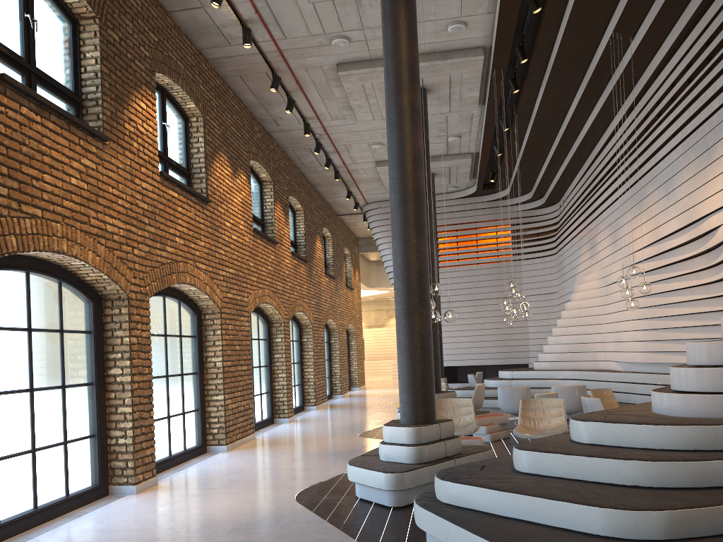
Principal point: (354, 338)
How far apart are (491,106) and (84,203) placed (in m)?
8.12

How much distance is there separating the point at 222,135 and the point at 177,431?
4870mm

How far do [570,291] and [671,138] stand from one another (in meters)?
7.28

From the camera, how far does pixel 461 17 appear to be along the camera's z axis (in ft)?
28.9

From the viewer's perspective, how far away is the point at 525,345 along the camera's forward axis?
20.0 metres

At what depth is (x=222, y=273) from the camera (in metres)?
9.95

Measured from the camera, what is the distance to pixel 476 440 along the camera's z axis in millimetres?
7431

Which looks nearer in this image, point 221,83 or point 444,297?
point 221,83

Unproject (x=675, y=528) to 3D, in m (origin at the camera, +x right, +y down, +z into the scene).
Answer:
(1.74, 1.03, 3.37)

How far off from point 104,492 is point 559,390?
23.4 ft

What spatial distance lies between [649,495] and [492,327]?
594 inches

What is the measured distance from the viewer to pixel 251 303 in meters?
11.4

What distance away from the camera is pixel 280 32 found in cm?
899

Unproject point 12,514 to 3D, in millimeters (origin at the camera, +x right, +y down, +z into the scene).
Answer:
(-3032, 1560, 5520)

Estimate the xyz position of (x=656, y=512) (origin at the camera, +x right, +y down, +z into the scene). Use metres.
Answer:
(1.64, 0.95, 3.37)

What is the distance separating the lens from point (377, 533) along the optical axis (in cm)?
504

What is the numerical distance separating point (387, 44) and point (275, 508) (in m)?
4.84

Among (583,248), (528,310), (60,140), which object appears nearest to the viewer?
(60,140)

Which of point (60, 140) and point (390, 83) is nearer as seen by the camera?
point (60, 140)

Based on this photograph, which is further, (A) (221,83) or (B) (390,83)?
(A) (221,83)

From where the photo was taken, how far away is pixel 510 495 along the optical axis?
3.94m

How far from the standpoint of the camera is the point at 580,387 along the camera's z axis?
1027cm

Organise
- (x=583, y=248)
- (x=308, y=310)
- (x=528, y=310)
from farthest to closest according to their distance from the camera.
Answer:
(x=308, y=310) > (x=583, y=248) > (x=528, y=310)
